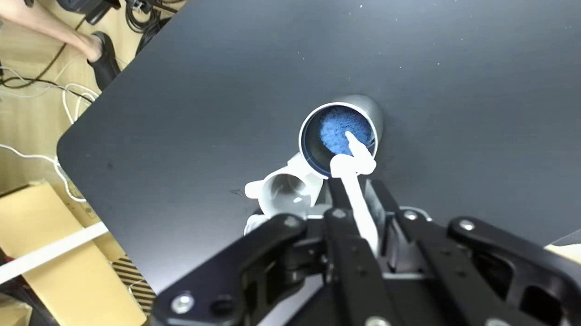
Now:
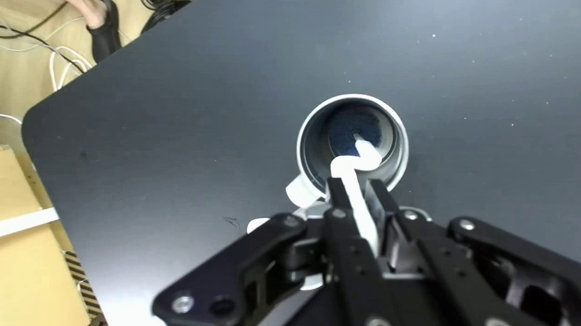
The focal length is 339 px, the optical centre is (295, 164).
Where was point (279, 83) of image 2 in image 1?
[250, 73]
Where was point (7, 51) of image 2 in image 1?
[25, 99]
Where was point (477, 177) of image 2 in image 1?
[421, 115]
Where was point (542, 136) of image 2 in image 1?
[464, 71]
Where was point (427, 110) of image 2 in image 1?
[370, 69]
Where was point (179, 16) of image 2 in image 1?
[160, 36]
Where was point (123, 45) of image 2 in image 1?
[122, 69]
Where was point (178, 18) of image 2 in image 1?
[160, 38]
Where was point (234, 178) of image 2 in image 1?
[231, 158]
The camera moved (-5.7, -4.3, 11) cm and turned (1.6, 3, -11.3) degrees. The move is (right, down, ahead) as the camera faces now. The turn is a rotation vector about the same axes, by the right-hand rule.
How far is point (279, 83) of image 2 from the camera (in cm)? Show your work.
Match in image 1: (250, 73)
Lens distortion: small
With the camera's turn undone = (250, 73) rotated by (-1.6, -3, 11.3) degrees = (250, 74)
Shift in x = 250 - 279 = -29 px
Pixels from centre = 250 - 295 = -45 px
Depth = (focal length * move right - pixels from centre * move ahead) / shift = (339 * (-5.7) - (-45) * 11) / (-29) = (-1932.3 - (-495)) / (-29) = -1437.3 / (-29) = 49.6 cm
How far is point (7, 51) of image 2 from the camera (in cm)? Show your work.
Match in image 1: (25, 99)
Lens distortion: small
With the camera's turn undone = (25, 99) rotated by (-1.6, -3, 11.3) degrees = (15, 51)
Shift in x = 15 - 7 = 8 px, too small to triangulate
Depth by eye ~ 160.9 cm
